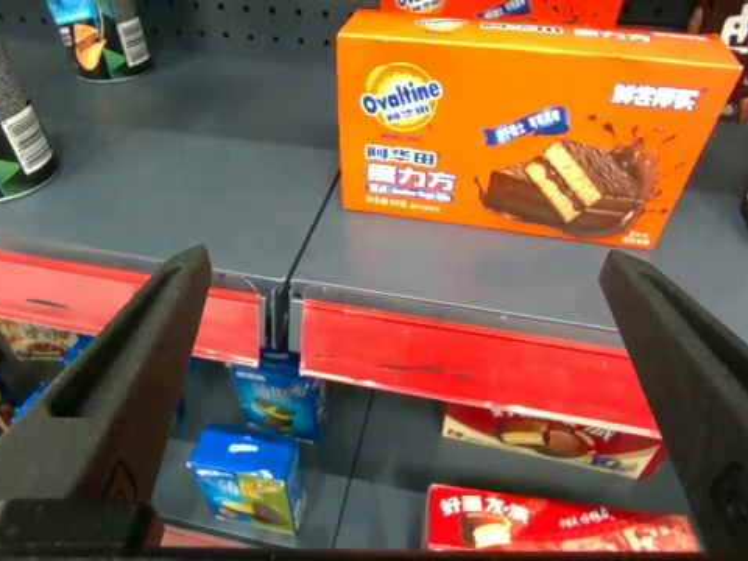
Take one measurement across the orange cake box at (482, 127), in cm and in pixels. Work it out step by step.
True span ≈ 16.5 cm
Edges: (341, 117), (704, 143)
Span in the image = √((704 - 341)² + (143 - 117)²) = 364 px
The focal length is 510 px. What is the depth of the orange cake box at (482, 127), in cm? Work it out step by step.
Depth = focal length · true span / span in the image = 510 · 16.5 / 364 = 23.1 cm
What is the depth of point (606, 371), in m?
0.229
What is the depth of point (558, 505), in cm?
47.1
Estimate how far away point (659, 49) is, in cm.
21.1
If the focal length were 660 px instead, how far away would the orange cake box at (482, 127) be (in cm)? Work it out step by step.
Depth = focal length · true span / span in the image = 660 · 16.5 / 364 = 29.9 cm
